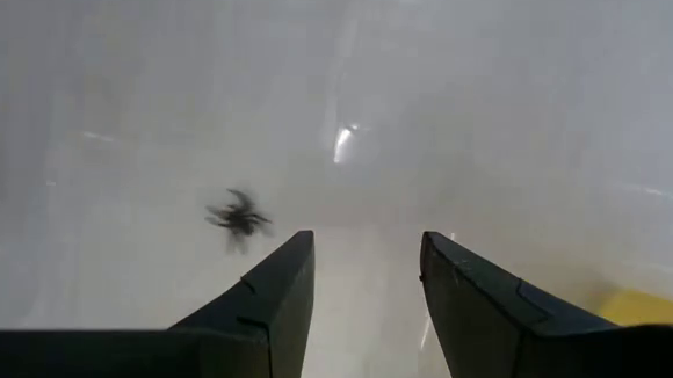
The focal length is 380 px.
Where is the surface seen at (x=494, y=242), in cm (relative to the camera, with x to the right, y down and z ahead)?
(7.7, 2.6, 18.2)

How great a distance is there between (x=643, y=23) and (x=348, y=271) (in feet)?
0.578

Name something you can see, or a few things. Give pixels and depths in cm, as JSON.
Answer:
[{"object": "black spider", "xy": [238, 218], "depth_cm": 20.0}]

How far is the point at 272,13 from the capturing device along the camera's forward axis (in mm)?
186

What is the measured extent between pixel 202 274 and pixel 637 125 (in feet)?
0.743

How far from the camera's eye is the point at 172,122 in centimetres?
19.9

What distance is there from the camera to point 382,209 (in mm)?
188

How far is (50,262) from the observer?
8.63 inches

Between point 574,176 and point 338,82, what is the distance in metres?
0.121

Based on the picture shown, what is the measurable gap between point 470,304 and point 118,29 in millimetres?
215

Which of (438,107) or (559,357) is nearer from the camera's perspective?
(559,357)

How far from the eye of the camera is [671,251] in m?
0.172

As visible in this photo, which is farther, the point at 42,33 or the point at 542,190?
the point at 42,33

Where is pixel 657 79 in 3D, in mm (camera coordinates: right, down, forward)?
(143, -49, 165)

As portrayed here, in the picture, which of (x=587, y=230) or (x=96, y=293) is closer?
(x=587, y=230)

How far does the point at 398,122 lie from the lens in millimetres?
183

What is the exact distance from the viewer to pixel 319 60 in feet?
0.607

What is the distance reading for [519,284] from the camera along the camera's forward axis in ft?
0.242
